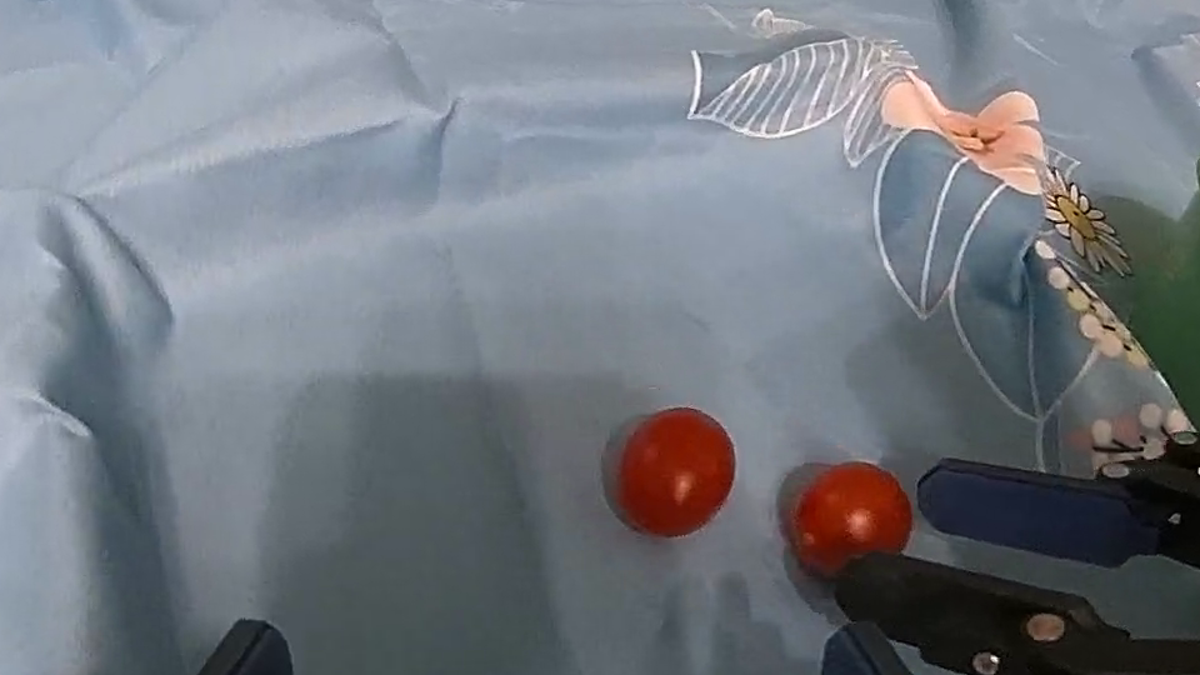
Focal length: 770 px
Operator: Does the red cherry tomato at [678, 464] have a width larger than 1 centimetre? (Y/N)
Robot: Y.
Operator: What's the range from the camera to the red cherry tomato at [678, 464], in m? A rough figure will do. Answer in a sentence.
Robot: The distance between the lens and the red cherry tomato at [678, 464] is 0.16 metres.
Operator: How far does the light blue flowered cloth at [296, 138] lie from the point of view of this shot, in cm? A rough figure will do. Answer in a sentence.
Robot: The z-distance from the camera to the light blue flowered cloth at [296, 138] is 19 centimetres.
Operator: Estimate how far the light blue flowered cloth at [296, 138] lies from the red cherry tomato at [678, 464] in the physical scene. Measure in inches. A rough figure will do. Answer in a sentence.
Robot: The distance of the red cherry tomato at [678, 464] from the light blue flowered cloth at [296, 138] is about 5 inches.
